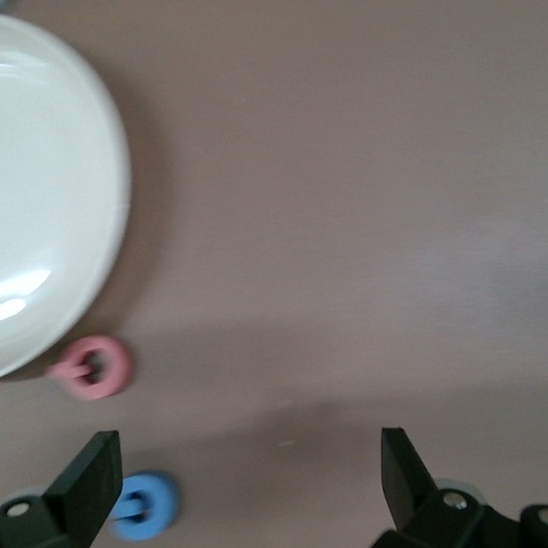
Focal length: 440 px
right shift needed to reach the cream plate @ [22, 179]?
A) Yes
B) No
B) No
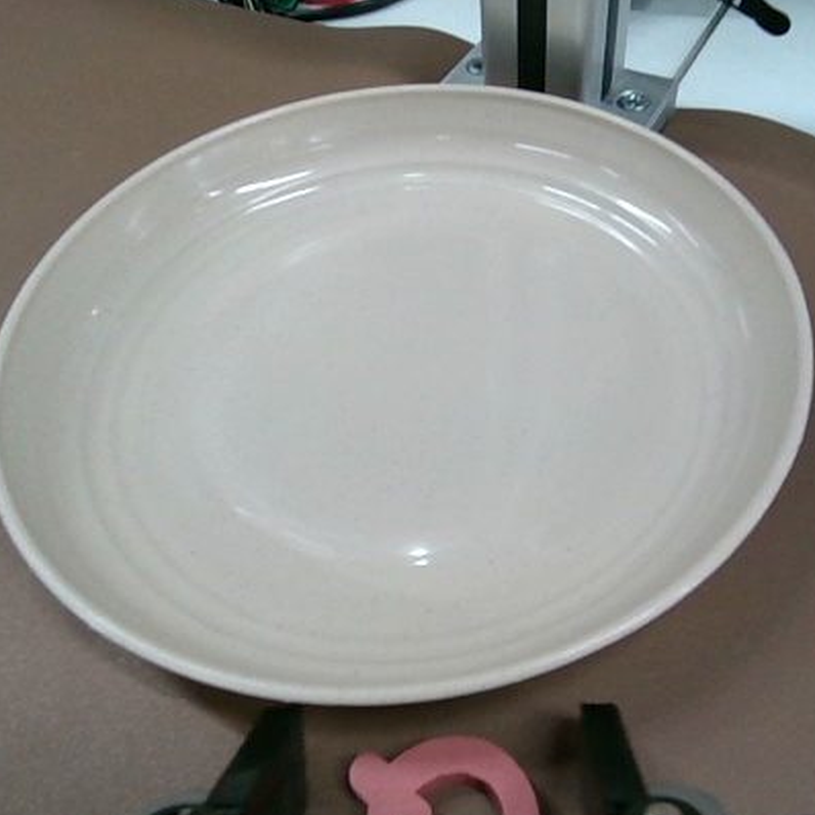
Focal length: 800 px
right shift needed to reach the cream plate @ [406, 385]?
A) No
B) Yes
A) No
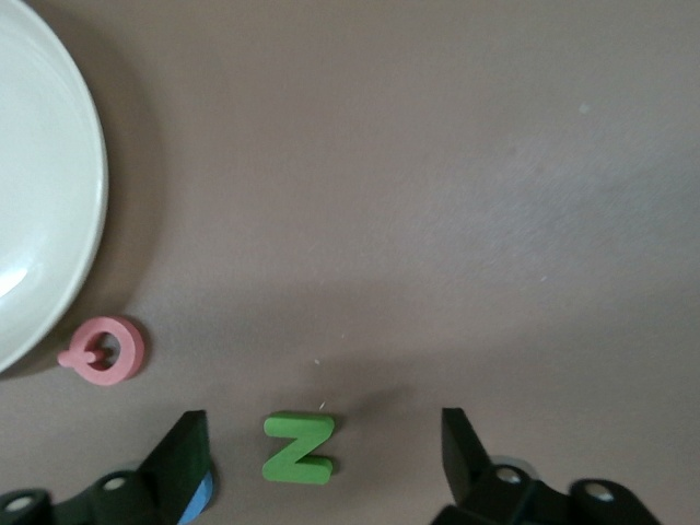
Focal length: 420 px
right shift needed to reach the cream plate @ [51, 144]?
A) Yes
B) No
B) No
